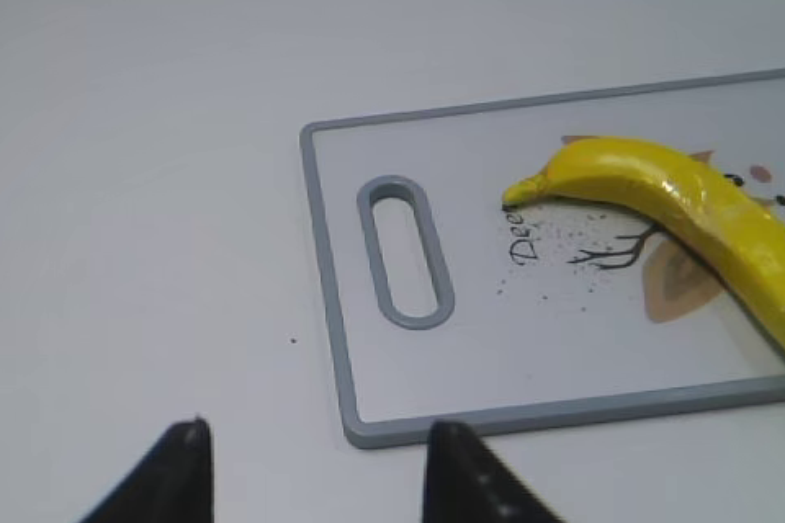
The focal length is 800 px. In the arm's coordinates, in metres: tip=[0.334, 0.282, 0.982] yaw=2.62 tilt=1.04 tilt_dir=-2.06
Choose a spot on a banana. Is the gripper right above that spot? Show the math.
Banana: pixel (751, 250)
Going straight down, the gripper lands: below the picture
Error right in the picture ~ 0.205 m
Error up in the picture ~ 0.204 m
Picture right, in the arm's axes = (cos(yaw), sin(yaw)) = (cos(2.62), sin(2.62)) = (-0.867, 0.498)
Picture up, in the arm's axes = (-sin(yaw), cos(yaw)) = (-0.498, -0.867)
Move = error right * picture right + error up * picture up = 0.205 * (-0.867, 0.498) + 0.204 * (-0.498, -0.867) = (-0.279, -0.075) m
New position = tip + move = (0.334, 0.282) + (-0.279, -0.075) = (0.055, 0.207) m
Length of the move = sqrt((-0.279)**2 + (-0.075)**2) = 0.289 m
Lined up (within 0.02 m)? 0.289 >= 0.02, so no
